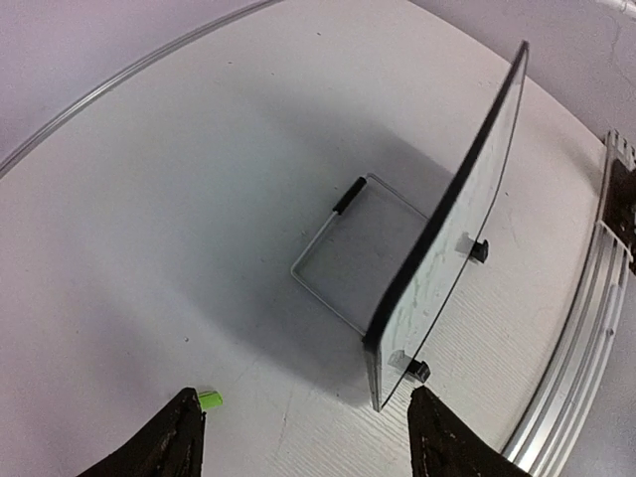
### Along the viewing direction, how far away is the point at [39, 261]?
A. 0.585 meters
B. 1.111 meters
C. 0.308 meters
C. 0.308 meters

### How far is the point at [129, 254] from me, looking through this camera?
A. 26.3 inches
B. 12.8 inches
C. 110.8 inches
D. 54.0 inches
B. 12.8 inches

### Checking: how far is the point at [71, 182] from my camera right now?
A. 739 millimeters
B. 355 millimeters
B. 355 millimeters

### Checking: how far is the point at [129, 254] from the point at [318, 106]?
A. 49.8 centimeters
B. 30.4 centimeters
B. 30.4 centimeters

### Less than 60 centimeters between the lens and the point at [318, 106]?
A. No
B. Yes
B. Yes

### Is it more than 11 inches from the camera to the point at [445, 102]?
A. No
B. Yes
B. Yes

